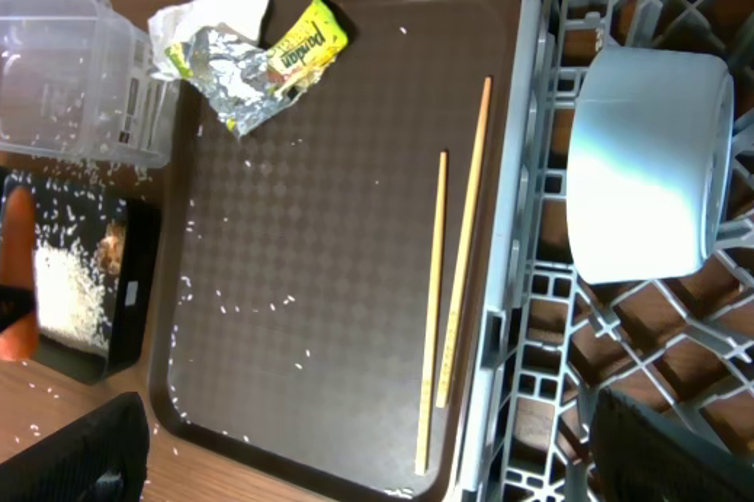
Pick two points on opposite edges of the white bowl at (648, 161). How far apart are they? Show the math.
Real size ≈ 10.2 cm
Edges: (636, 280), (659, 49)
Size in pixels = √((659 − 636)² + (280 − 49)²) = 232 px
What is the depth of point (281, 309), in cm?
40.2
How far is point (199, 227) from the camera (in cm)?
43.7
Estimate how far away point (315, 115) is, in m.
0.391
